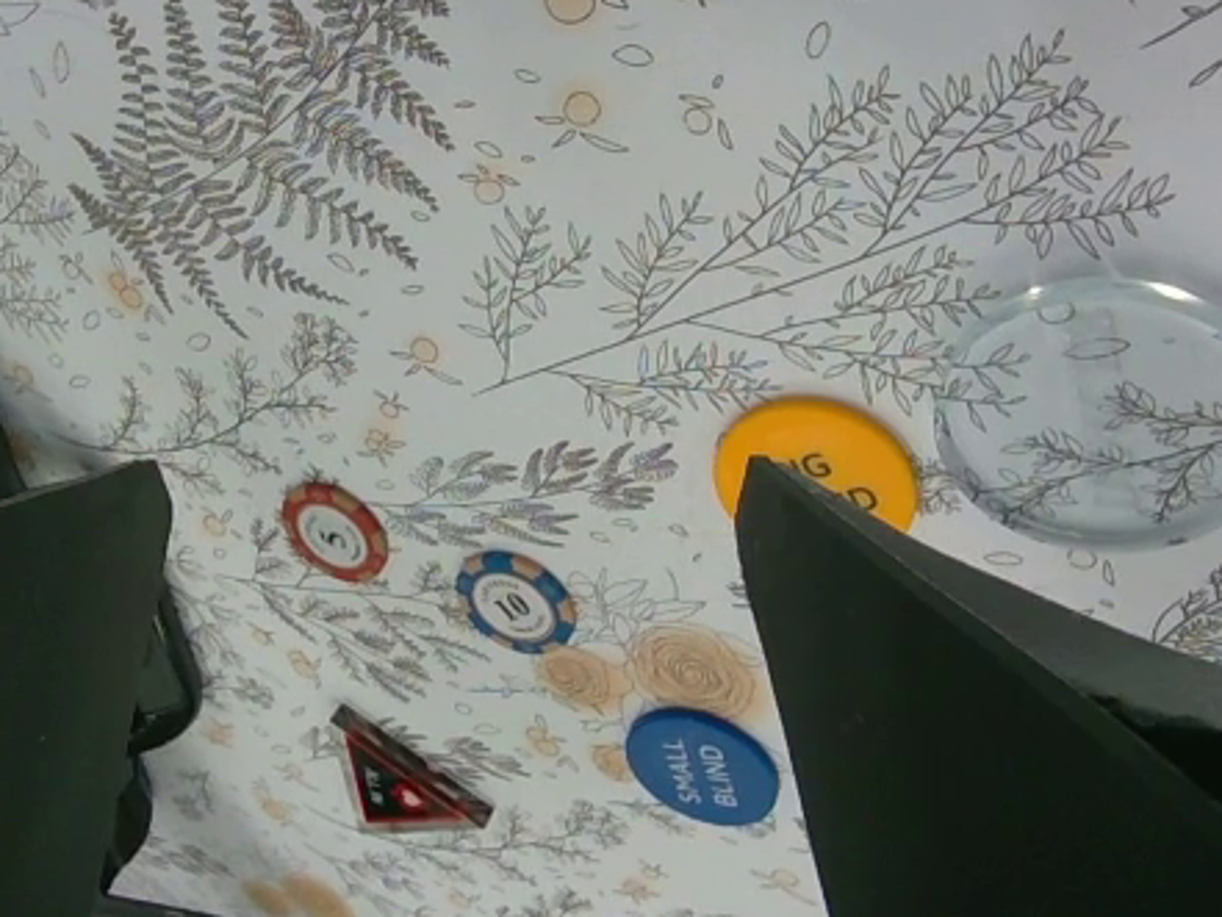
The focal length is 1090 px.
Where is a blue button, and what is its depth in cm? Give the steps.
Position in the image: (699, 766)
Edge pixels: (630, 730), (773, 802)
Size in the image = sqrt((773 - 630)^2 + (802 - 730)^2) = 160 px
Physical size: about 4.8 cm
Distance from the camera = focal length * physical size / size in the image = 1090 * 4.8 / 160 = 32.7 cm
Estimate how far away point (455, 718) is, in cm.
39.1
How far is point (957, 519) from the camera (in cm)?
25.8
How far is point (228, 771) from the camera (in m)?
0.491
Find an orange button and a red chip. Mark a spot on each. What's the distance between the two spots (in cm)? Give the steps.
Orange button: at (821, 439), depth: about 25.8 cm
Red chip: at (336, 530), depth: about 35.9 cm
Offset across the image: about 13.3 cm
Depth offset = 35.9 - 25.8 = 10.1 cm
Straight-line distance = sqrt(offset across the image^2 + depth offset^2) = sqrt(13.3^2 + 10.1^2) = 16.7 cm
